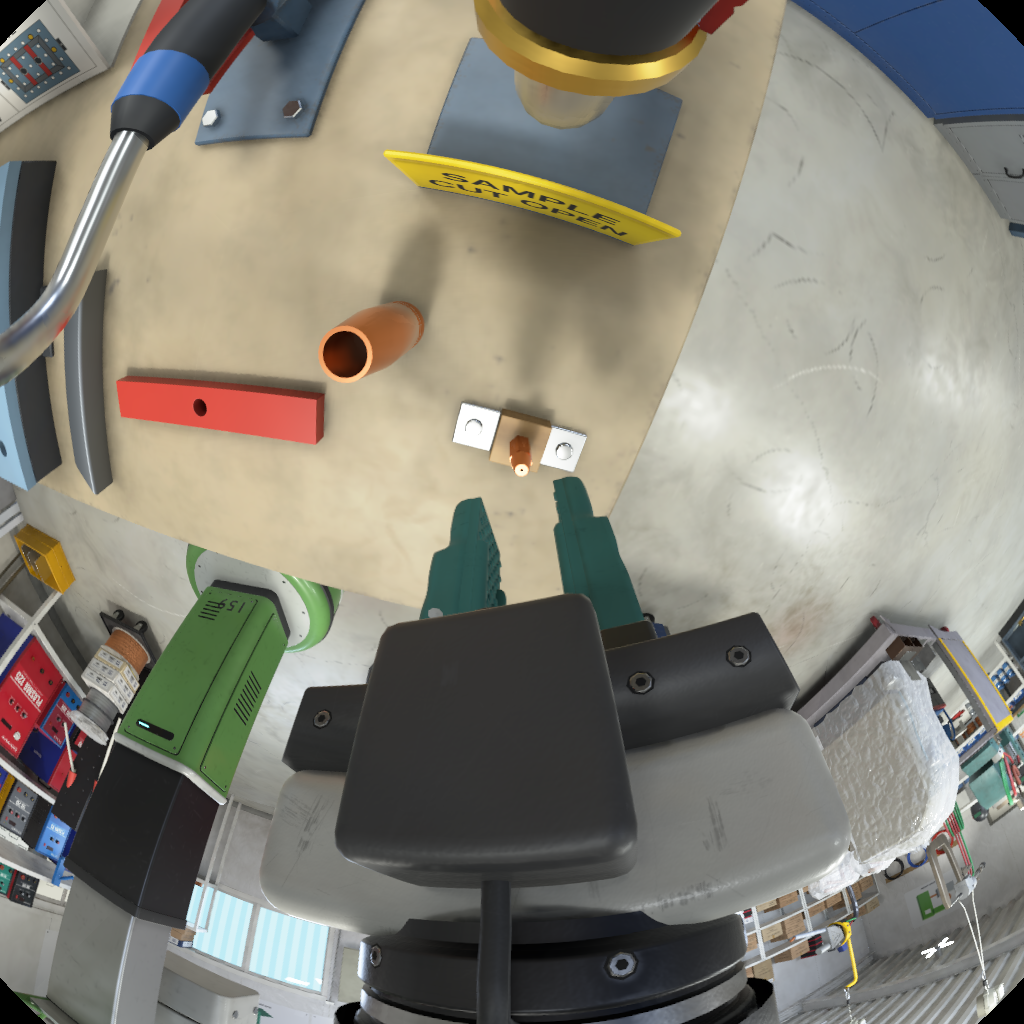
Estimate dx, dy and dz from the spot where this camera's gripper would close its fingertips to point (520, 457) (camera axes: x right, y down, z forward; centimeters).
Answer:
(-0.1, -2.8, 3.6)

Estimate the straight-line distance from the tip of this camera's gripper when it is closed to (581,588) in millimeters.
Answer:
62

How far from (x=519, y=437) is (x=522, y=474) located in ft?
0.093

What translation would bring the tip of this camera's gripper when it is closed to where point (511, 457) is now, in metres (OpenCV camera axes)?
(-0.005, -0.029, 0.041)

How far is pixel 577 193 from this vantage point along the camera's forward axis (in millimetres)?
112

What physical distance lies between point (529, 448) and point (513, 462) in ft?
0.049

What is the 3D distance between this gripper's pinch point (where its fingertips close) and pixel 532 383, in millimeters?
88

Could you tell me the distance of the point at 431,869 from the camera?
0.030 m

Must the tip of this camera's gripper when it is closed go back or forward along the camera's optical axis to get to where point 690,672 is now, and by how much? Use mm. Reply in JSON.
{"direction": "back", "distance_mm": 96}

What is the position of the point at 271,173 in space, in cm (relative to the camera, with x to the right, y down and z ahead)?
(-12.6, -17.8, 14.1)

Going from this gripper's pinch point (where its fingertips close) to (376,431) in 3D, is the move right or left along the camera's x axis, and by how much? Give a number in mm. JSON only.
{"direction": "left", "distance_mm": 82}

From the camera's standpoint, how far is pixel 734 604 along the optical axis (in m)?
1.511

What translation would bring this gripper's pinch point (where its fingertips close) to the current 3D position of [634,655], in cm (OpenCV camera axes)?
(1.7, 2.3, -9.0)

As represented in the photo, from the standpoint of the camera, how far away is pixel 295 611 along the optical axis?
810mm

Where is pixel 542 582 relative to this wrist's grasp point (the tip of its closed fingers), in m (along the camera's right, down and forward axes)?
(0.016, 0.046, 0.126)

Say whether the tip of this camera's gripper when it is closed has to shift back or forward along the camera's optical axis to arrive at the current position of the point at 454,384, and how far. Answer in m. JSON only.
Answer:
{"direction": "forward", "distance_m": 0.053}

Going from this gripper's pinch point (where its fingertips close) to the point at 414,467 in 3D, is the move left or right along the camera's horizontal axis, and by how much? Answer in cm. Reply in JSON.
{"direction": "left", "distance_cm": 6.2}

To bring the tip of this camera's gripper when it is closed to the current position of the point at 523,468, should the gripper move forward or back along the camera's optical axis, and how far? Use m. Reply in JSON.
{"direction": "forward", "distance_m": 0.033}

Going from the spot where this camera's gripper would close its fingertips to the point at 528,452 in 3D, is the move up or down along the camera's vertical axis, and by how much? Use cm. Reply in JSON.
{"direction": "up", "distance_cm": 3.1}
